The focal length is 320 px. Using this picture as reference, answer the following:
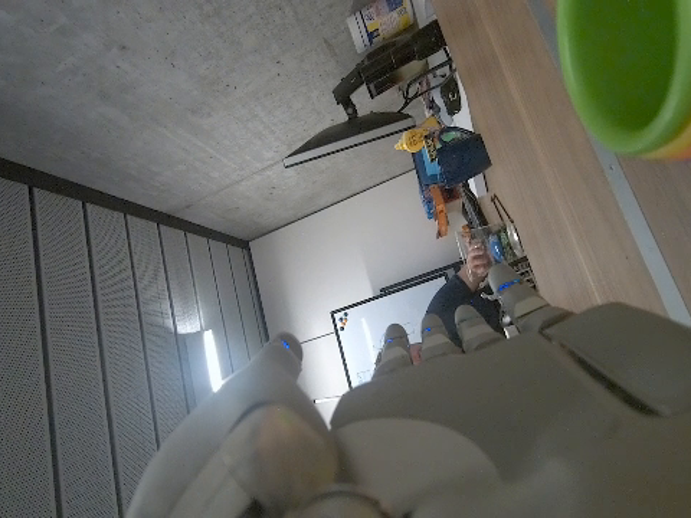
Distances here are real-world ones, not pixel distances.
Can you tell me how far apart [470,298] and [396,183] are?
49.72 inches

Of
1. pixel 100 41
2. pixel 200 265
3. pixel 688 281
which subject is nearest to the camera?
pixel 688 281

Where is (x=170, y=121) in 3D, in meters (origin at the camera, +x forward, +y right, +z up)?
(1.341, -0.712, 0.512)

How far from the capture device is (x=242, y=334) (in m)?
2.228

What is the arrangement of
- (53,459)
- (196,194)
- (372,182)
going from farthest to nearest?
(372,182) > (196,194) > (53,459)

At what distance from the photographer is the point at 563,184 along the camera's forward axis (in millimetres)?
282

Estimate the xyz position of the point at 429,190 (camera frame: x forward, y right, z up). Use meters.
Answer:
(1.968, 0.519, 0.382)

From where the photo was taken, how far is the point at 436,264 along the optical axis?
7.099ft

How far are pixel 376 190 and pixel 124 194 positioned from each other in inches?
61.01

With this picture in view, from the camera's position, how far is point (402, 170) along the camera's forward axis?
7.558 ft

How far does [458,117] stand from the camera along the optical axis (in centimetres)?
88.2

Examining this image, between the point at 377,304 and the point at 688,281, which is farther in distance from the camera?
the point at 377,304

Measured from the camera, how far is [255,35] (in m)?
1.113

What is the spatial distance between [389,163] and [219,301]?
1414mm

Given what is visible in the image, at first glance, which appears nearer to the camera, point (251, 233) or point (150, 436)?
point (150, 436)

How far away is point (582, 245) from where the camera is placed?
0.280 metres

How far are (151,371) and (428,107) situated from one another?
1611 mm

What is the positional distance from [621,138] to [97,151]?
1.741m

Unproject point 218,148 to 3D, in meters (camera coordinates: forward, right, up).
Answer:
(1.564, -0.608, 0.481)

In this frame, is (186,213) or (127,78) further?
(186,213)

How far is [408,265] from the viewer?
222.4 centimetres

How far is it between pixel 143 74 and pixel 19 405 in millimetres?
1106

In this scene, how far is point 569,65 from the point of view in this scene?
0.092 meters
